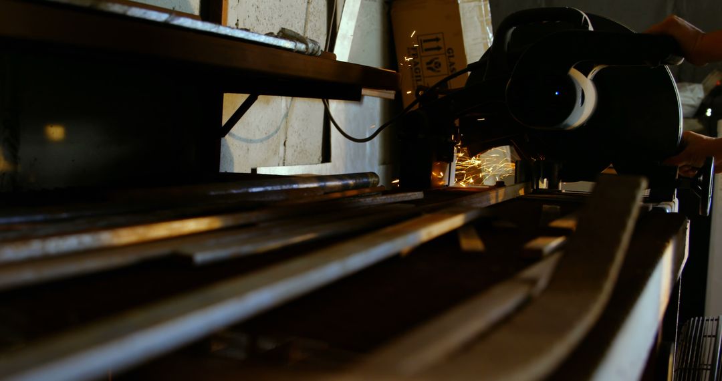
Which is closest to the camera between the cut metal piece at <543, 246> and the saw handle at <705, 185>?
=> the cut metal piece
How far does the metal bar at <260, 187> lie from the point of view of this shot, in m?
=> approx. 1.7 metres
